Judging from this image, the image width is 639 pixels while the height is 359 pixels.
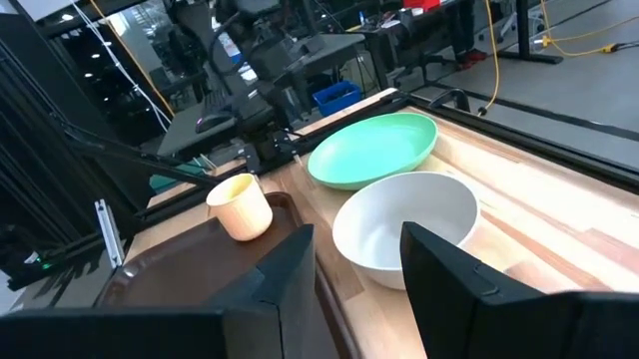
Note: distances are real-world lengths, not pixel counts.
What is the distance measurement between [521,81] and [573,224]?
2.994m

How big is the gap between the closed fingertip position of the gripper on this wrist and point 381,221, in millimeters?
354

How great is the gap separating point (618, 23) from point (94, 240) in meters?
4.357

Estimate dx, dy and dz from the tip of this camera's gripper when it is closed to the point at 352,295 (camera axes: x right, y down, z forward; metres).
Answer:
(0.021, 0.120, 0.276)

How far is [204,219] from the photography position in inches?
27.30

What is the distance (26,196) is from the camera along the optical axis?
226.6 cm

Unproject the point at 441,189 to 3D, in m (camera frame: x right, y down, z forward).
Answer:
(0.148, 0.012, 0.415)

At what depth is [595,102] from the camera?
215.7cm

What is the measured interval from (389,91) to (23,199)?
2.700 metres

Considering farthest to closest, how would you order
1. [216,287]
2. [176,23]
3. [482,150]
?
[176,23] → [482,150] → [216,287]

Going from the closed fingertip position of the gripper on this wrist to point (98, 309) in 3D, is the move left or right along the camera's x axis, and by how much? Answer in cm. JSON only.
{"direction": "left", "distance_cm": 3.5}

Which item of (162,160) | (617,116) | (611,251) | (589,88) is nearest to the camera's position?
(611,251)

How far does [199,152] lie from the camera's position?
1.092m

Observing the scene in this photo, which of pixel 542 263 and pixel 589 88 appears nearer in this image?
pixel 542 263

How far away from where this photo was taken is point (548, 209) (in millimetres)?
387

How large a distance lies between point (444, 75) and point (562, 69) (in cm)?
112.5

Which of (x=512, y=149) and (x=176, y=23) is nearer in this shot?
(x=512, y=149)

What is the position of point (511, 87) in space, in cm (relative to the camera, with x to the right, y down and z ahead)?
(160.2, -80.7, 277.5)

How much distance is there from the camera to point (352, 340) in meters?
0.328

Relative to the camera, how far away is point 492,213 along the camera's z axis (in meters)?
0.414

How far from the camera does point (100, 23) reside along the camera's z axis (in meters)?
3.435

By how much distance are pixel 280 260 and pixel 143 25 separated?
14.519 ft

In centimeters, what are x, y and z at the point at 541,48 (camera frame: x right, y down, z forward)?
(214.3, -131.8, 318.7)

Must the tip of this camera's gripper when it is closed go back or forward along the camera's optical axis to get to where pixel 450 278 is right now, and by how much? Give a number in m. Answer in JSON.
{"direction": "back", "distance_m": 0.040}

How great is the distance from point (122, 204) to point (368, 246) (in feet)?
1.960

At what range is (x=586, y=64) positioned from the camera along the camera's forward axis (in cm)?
265.4

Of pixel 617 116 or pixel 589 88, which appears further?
pixel 589 88
